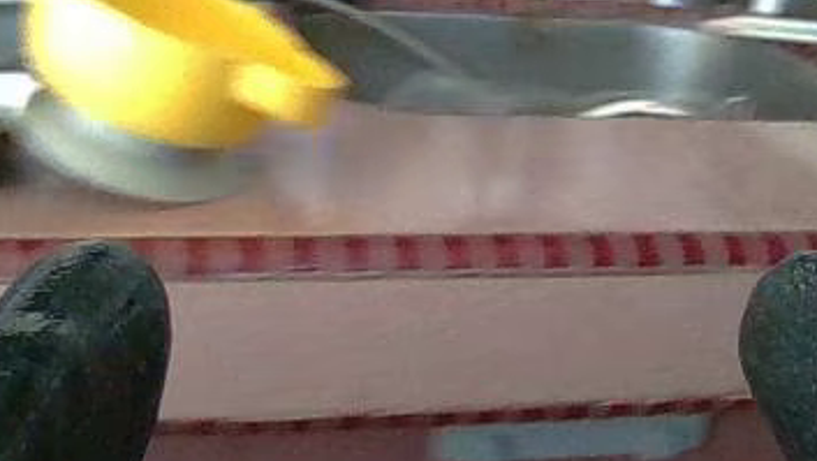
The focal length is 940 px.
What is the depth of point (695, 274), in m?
0.370
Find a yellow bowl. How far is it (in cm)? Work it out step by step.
Position in the image: (146, 47)
Edge pixels: (28, 8), (324, 113)
Size in pixels = sqrt((324 - 28)**2 + (113 - 8)**2) = 314 px
Actual size ~ 11.8 cm
Distance = focal length * actual size / size in pixels = 940 * 11.8 / 314 = 35.3 cm
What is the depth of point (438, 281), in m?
0.352
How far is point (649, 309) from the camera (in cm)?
37.4
